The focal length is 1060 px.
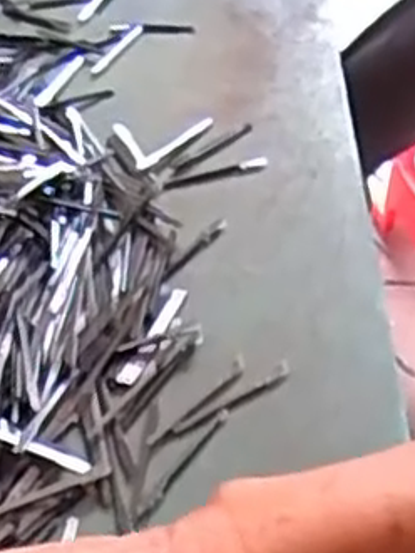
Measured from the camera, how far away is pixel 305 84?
0.734 metres

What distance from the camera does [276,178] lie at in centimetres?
66.4

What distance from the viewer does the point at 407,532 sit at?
13.37 inches

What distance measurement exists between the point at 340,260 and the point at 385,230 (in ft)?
2.834

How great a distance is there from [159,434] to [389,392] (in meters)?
0.117

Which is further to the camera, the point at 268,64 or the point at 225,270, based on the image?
the point at 268,64

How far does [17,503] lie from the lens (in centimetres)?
51.4

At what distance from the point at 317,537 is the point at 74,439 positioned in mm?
224

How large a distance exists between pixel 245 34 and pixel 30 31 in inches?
6.70

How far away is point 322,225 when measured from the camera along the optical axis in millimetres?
631

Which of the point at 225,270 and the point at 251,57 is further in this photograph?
the point at 251,57

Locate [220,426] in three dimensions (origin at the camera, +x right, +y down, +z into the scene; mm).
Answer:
(6, 73, 539)

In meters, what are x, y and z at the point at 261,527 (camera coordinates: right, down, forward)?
(0.017, 0.077, 0.344)

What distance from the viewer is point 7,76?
29.99 inches

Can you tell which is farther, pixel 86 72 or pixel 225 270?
pixel 86 72

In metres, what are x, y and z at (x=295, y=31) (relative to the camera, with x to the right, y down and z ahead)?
(0.067, -0.185, 0.787)

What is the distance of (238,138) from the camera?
0.695m

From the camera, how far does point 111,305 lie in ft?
1.953

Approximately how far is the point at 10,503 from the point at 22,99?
315mm

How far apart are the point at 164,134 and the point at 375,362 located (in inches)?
9.03

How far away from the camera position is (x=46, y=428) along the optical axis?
541 millimetres
